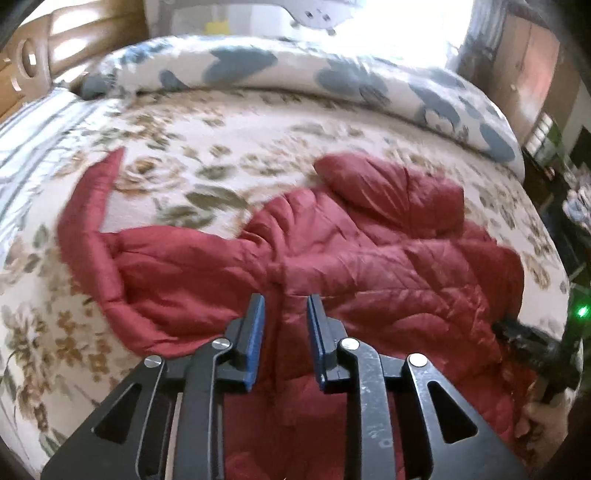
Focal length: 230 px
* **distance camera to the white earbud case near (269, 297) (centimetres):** Not in this picture
* **the point at (375, 106) distance from the floral sheet near (221, 129) (centimetres):** 47.7
* **pixel of the rolled blue-and-white duvet:** (332, 73)
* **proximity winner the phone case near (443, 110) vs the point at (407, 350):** Not found
